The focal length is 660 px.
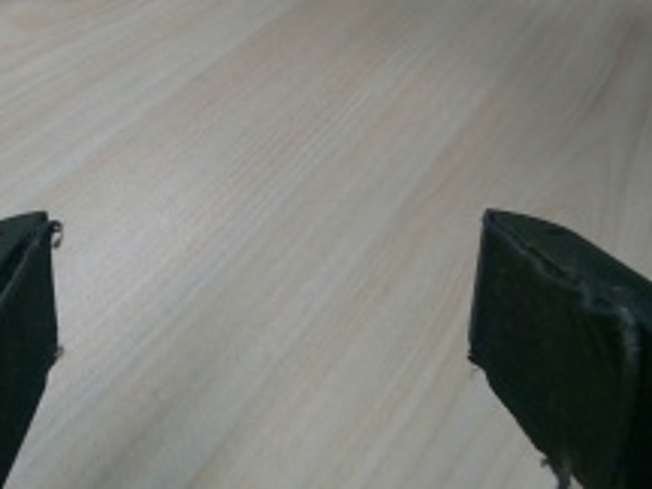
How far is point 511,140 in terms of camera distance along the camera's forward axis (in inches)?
10.06

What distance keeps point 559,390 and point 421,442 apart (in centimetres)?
9.7

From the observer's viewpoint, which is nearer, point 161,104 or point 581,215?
point 161,104

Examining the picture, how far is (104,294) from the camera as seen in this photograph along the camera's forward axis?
0.537 ft

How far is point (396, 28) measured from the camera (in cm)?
27.0

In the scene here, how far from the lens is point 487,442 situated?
0.601 ft

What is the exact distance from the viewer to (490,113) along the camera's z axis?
26.0 centimetres

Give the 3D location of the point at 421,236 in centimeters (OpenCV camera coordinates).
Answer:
(2.9, -0.3, 21.4)

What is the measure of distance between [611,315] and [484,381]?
0.12 m

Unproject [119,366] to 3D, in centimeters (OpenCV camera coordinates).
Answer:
(-5.0, 3.0, 15.6)

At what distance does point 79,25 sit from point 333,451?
0.16m

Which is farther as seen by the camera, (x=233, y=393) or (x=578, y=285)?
(x=233, y=393)

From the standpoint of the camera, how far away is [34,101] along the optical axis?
18.7 centimetres

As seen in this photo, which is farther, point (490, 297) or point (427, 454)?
point (427, 454)

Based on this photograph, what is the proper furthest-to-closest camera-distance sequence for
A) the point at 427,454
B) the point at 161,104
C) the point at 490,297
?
the point at 161,104 > the point at 427,454 > the point at 490,297

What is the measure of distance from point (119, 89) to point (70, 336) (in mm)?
87

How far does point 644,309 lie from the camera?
0.08 meters

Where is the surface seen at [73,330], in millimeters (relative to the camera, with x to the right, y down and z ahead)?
(-62, 21, 156)

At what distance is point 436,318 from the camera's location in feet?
0.65

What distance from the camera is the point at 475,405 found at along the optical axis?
188 millimetres

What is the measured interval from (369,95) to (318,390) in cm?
11.7

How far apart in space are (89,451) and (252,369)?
0.147ft

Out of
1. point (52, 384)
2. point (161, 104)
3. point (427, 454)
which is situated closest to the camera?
point (52, 384)
